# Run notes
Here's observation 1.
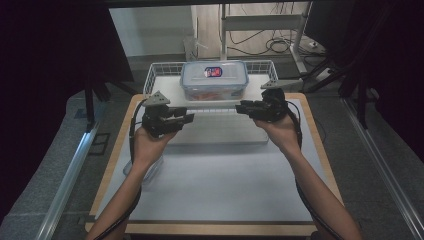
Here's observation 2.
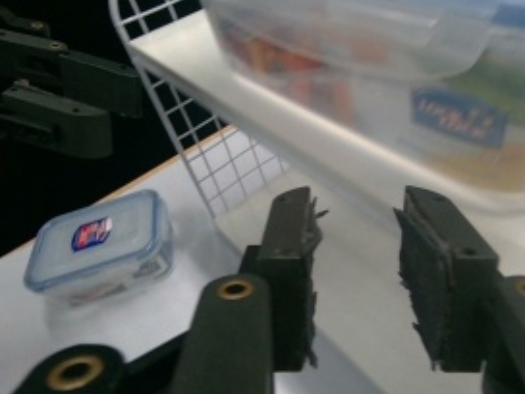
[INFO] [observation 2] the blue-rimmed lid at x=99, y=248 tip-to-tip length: 12.3 cm
